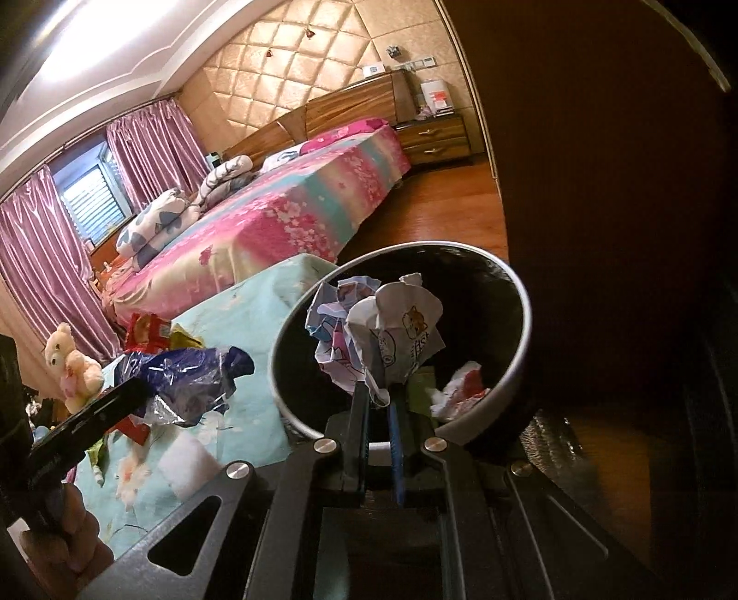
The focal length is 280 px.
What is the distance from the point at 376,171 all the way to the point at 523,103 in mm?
1469

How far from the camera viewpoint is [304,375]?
0.238 m

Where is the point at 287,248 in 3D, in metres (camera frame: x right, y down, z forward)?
(-0.282, -0.222, 0.883)

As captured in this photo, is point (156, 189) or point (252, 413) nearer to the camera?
point (252, 413)

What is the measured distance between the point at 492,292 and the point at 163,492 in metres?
0.370

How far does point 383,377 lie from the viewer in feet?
0.383

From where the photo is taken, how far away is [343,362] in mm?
131

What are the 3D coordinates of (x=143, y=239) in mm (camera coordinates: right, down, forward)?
(-1525, -509, 1374)

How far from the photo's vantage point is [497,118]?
237mm

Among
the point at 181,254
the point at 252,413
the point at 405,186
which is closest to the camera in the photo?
the point at 252,413

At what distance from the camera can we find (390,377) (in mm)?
118

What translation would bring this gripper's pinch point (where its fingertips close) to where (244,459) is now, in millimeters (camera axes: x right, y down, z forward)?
(-106, 80, 65)

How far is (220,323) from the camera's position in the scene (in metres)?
0.374

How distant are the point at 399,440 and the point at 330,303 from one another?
0.305 ft

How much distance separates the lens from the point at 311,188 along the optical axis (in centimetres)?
104.2

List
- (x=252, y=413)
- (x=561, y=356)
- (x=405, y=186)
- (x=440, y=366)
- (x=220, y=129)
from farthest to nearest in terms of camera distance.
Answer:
1. (x=220, y=129)
2. (x=405, y=186)
3. (x=561, y=356)
4. (x=440, y=366)
5. (x=252, y=413)

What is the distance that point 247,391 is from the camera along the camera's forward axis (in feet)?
0.825

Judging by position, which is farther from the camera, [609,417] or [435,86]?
[435,86]

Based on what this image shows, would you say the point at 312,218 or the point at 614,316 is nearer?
the point at 614,316

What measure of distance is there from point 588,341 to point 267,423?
479 mm

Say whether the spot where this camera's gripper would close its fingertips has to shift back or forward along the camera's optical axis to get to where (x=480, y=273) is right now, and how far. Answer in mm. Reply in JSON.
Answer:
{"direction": "forward", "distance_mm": 102}

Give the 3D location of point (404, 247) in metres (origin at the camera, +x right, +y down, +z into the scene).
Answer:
(0.030, -0.067, 0.271)

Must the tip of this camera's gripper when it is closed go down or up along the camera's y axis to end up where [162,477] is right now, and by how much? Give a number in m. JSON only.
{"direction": "down", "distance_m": 0.132}

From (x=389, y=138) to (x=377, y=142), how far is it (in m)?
0.276

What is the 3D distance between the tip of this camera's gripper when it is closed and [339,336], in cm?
3.3

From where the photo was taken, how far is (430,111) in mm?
1791
